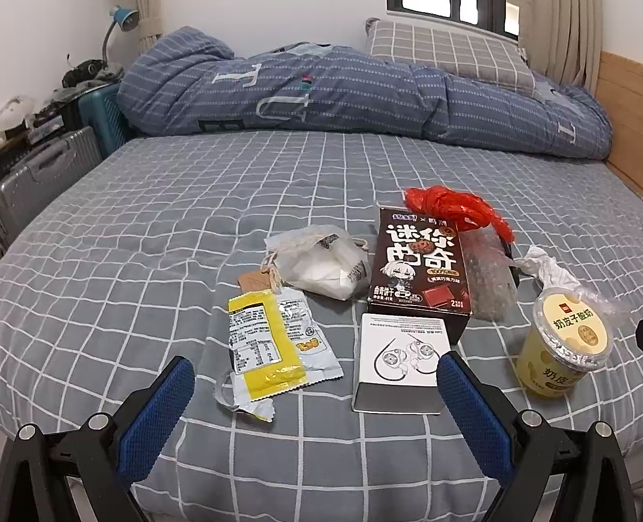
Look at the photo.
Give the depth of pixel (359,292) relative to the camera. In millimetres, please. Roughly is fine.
309

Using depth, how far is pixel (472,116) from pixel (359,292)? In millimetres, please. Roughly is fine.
735

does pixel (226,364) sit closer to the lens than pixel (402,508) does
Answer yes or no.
no

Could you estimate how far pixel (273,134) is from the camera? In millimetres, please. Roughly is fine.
800

